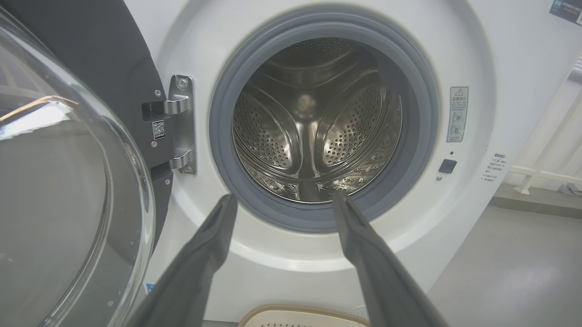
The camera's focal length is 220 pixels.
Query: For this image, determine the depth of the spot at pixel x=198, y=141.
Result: 318 mm
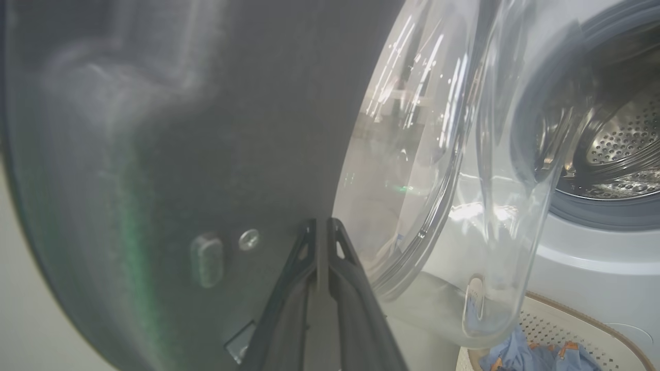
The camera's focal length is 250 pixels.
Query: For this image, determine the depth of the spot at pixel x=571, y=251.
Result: 435 mm
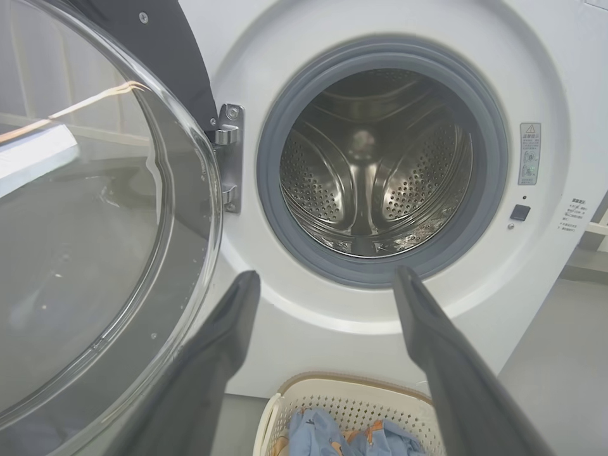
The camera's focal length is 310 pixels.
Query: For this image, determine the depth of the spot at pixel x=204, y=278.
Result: 272 mm
